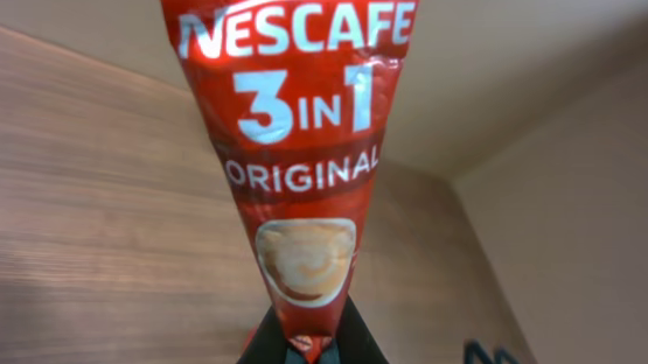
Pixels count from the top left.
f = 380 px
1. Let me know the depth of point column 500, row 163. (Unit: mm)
1074 millimeters
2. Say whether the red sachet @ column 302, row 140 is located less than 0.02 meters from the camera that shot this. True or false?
false
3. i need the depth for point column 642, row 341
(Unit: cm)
77.4 centimeters
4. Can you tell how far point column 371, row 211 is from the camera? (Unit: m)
0.827 meters
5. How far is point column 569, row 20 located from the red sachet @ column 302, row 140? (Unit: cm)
87.2 centimeters
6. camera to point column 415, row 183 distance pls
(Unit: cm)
101.5 centimeters
